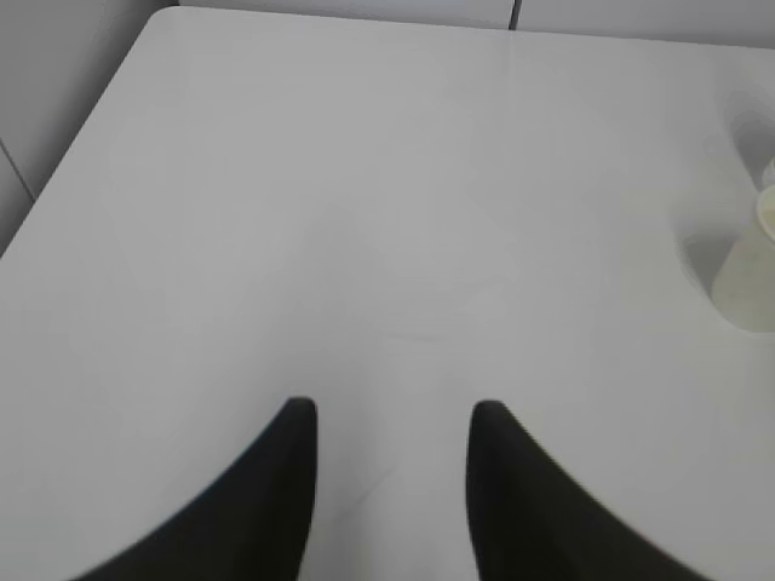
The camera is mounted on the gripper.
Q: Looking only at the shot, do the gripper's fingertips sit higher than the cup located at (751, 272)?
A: no
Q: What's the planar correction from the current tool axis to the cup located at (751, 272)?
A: 9.2 inches to the right; 2.6 inches down
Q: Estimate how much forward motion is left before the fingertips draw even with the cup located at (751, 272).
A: about 10.7 inches
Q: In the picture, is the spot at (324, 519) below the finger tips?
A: yes
